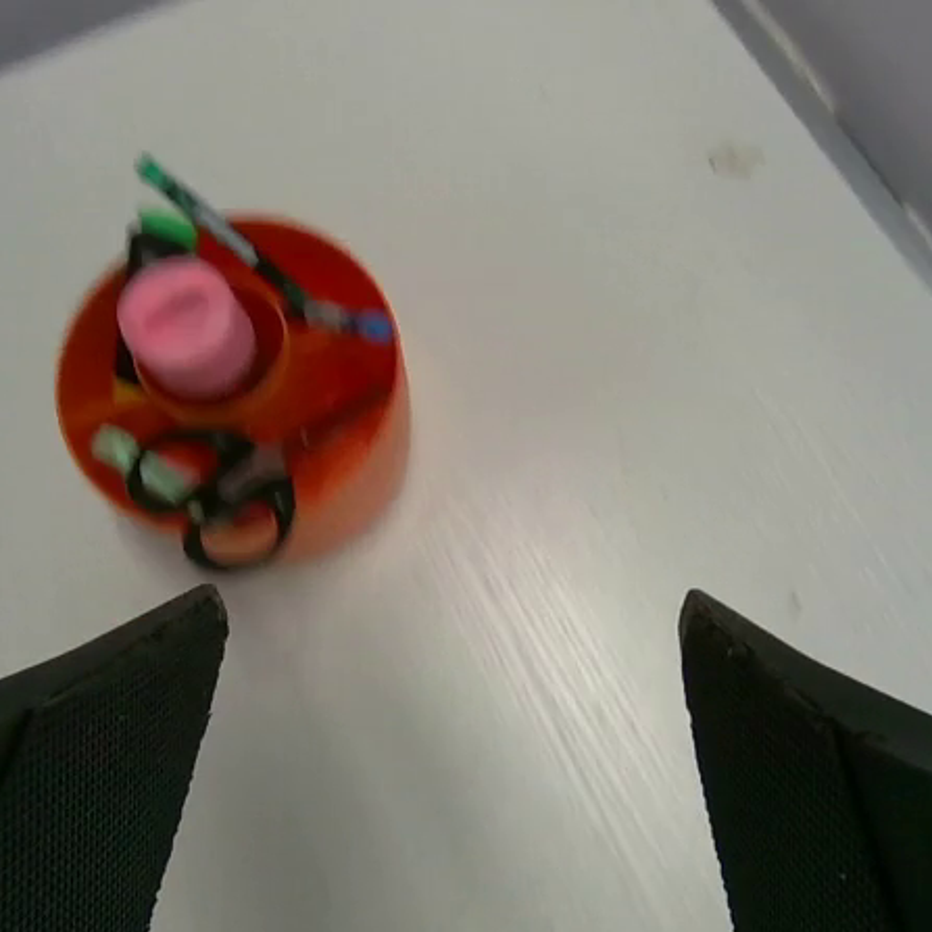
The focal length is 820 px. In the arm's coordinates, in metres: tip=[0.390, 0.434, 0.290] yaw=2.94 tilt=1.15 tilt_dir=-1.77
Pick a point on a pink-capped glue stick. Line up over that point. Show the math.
Pink-capped glue stick: pixel (184, 324)
Where the gripper would land: (464, 686)
Error right in the image ≈ -0.101 m
Error up in the image ≈ 0.117 m
Image right, in the arm's axes = (cos(yaw), sin(yaw)) = (cos(2.94), sin(2.94)) = (-0.980, 0.200)
Image up, in the arm's axes = (-sin(yaw), cos(yaw)) = (-0.200, -0.980)
Move = error right × image right + error up × image up = -0.101 × (-0.980, 0.200) + 0.117 × (-0.200, -0.980) = (0.076, -0.135) m
Goal = tip + move = (0.390, 0.434) + (0.076, -0.135) = (0.466, 0.299) m
Distance to move = √(0.076² + (-0.135)²) = 0.155 m
Lined up to begin with (within 0.02 m)? 0.155 ≥ 0.02, so no
